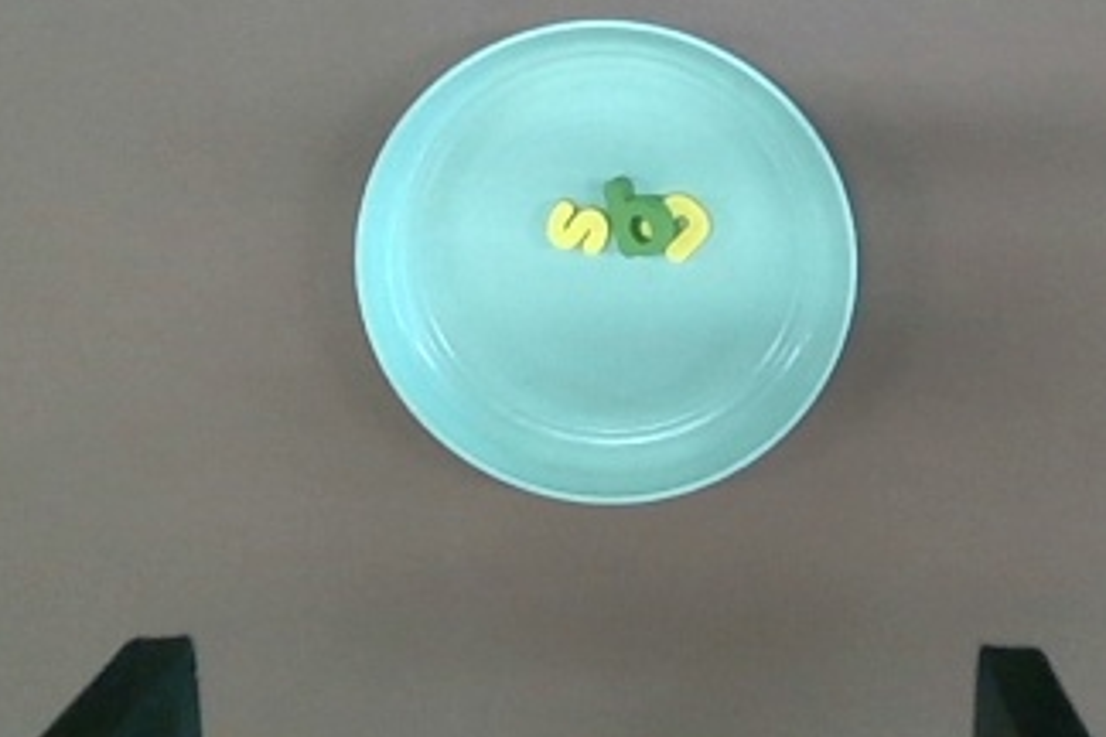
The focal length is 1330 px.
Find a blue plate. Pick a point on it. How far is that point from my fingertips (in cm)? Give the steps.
Where the fingertips would meet: at (600, 680), depth ~ 16.4 cm
Blue plate: at (605, 226), depth ~ 53.4 cm
Forward = object depth - fingertip depth = 53.4 - 16.4 = 37.0 cm
Right of the fingertips ~ -2.2 cm
Down from the fingertips ~ -4.9 cm
Distance = sqrt(forward**2 + right**2 + down**2) = sqrt(37.0**2 + (-2.2)**2 + (-4.9)**2) = 37.4 cm
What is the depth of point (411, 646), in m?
0.585
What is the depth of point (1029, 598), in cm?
57.4
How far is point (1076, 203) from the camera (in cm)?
53.9
